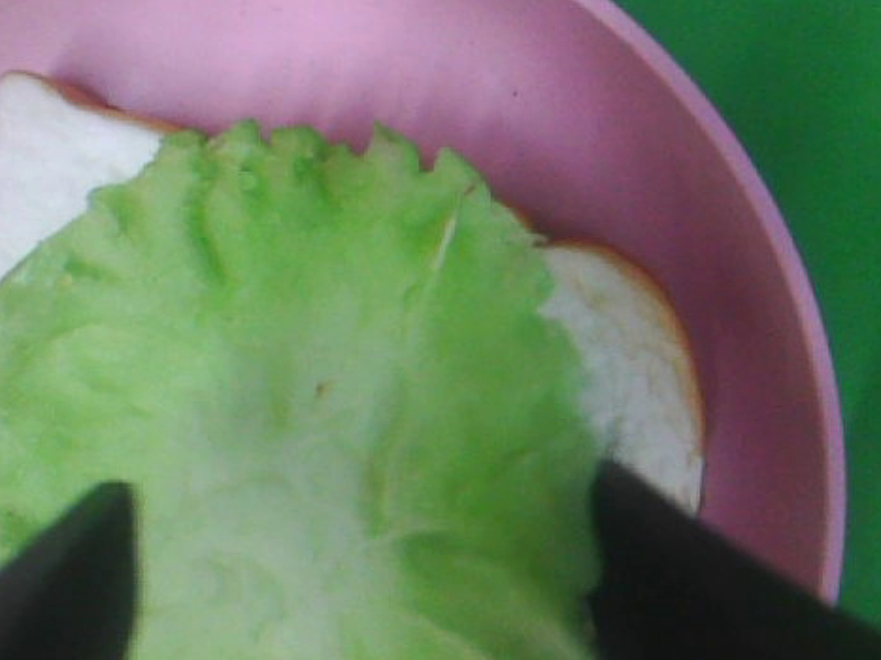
up or down in the picture so the gripper points at the bread at pixel column 40, row 161 The gripper should go up.
Give the distance from the end effector fingertips to the lettuce at pixel column 287, row 366. (Unit: cm) 3.8 cm, roughly.
How far must the jaws travel forward to reach the level of the bread at pixel column 40, row 161, in cm? 5.3 cm ahead.
Exercise: find the lateral displacement from the fingertips to the bread at pixel column 40, row 161. (Unit: cm) 4.9 cm to the left to line up with the bread at pixel column 40, row 161.
